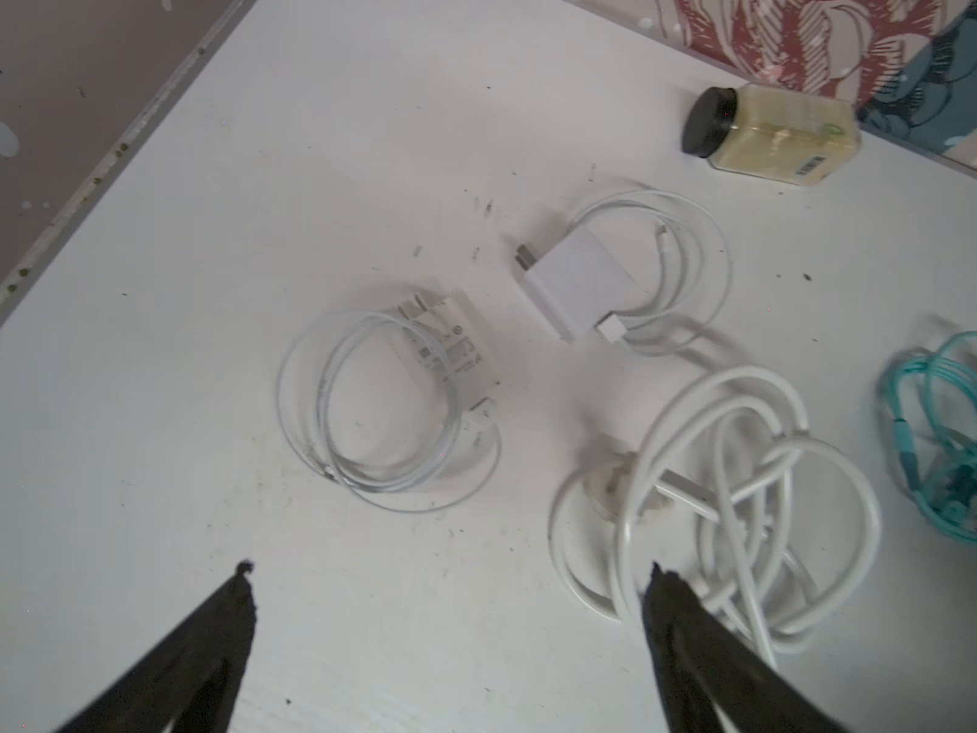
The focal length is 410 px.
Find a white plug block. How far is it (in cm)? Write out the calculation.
Location: (576, 283)
Opposite edges: (549, 251), (604, 317)
Apparent size = sqrt((604 - 549)**2 + (317 - 251)**2) = 86 px
True size ~ 5.0 cm
Distance from the camera = focal length * true size / apparent size = 410 * 5.0 / 86 = 23.8 cm
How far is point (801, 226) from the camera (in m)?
0.317
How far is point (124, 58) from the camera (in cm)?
31.8
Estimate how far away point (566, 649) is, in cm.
22.5
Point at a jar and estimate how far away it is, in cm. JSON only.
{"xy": [775, 133], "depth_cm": 28.7}
